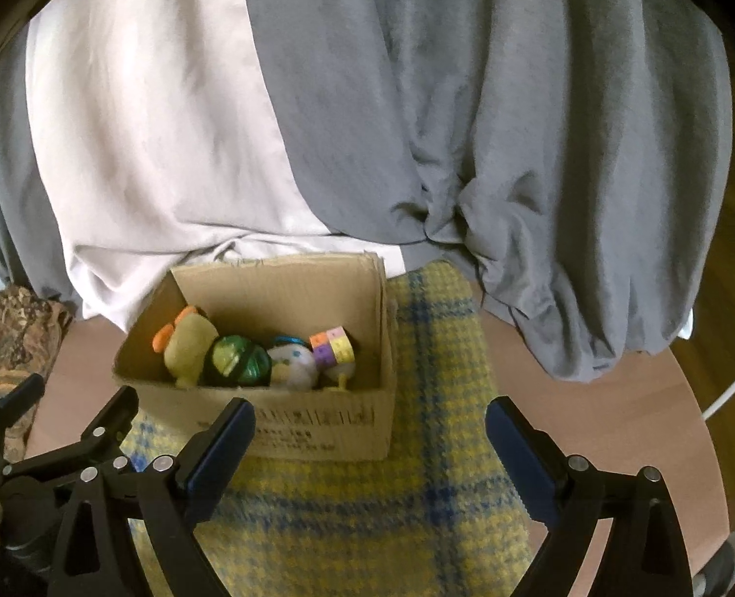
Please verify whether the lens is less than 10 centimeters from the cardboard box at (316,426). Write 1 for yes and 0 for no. 0
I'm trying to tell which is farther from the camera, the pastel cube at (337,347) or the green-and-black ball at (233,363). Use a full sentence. Comparing how far the pastel cube at (337,347) and the green-and-black ball at (233,363) are from the camera, the farther is the pastel cube.
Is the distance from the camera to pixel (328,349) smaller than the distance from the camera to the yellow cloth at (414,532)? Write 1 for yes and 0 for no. 0
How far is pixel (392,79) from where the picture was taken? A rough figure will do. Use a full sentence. The estimated depth of pixel (392,79) from the camera is 26 centimeters.
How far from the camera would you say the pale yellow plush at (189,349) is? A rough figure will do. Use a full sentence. The camera is separated from the pale yellow plush at (189,349) by 25 centimeters.
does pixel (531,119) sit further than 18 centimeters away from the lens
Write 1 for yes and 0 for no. 1
